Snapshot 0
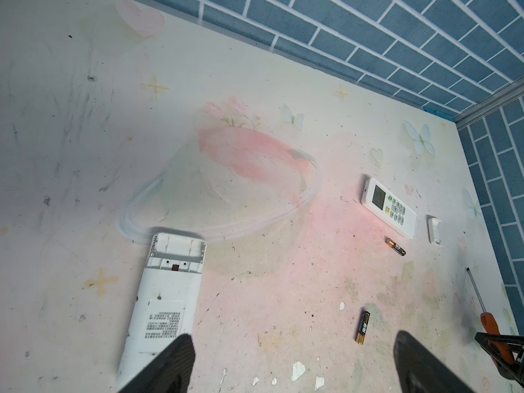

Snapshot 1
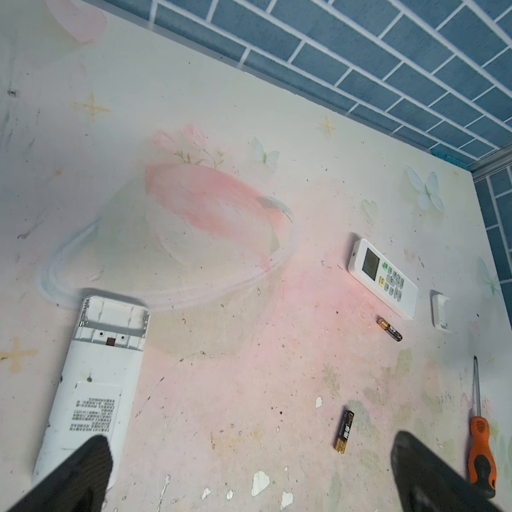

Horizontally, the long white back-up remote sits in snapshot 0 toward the right.
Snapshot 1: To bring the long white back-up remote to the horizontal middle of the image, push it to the right.
